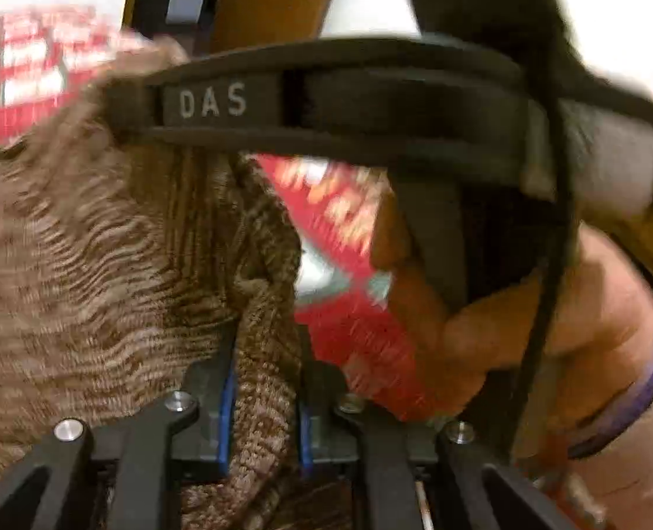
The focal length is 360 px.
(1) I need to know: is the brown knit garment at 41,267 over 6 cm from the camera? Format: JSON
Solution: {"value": true}
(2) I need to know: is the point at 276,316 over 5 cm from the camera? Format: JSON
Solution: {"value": true}
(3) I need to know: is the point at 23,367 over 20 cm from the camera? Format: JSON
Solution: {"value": false}
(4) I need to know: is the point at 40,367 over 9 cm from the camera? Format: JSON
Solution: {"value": true}
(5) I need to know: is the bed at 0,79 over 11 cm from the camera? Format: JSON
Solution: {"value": true}
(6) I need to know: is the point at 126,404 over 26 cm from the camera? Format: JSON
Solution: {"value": false}
